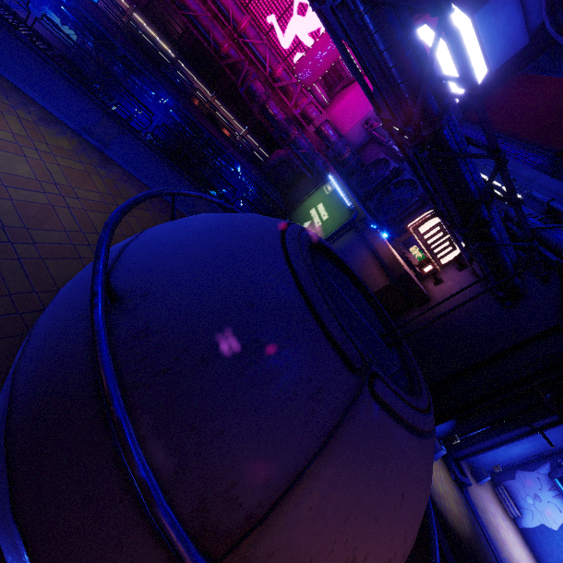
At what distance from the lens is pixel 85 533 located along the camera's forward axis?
8.94 ft

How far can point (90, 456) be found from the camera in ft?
9.20

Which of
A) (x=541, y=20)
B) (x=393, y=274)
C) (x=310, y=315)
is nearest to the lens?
(x=310, y=315)

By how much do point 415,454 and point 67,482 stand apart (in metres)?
3.83

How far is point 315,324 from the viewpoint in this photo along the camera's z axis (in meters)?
3.46

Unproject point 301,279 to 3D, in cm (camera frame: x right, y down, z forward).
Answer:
(25, -3, 383)

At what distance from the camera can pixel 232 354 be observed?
10.1ft

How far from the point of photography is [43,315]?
4141 mm

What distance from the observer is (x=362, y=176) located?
96.2 feet

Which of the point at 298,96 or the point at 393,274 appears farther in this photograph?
the point at 298,96

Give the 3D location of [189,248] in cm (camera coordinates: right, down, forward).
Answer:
(-124, -44, 396)

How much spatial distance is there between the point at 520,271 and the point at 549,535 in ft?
108

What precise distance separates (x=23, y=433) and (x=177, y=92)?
96.5ft

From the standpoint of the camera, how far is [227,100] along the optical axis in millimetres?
34681

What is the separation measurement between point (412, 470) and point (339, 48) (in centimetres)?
1125

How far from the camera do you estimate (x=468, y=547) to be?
15.2 meters

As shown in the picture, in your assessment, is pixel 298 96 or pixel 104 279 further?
pixel 298 96

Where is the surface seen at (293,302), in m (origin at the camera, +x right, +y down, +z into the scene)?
(0.15, 0.25, 3.53)

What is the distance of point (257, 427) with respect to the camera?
2.87 meters

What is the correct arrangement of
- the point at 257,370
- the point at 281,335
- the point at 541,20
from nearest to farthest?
the point at 257,370 < the point at 281,335 < the point at 541,20

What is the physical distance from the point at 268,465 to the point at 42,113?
12.9m

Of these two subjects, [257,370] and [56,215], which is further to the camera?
[56,215]

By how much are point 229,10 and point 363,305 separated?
1352 inches
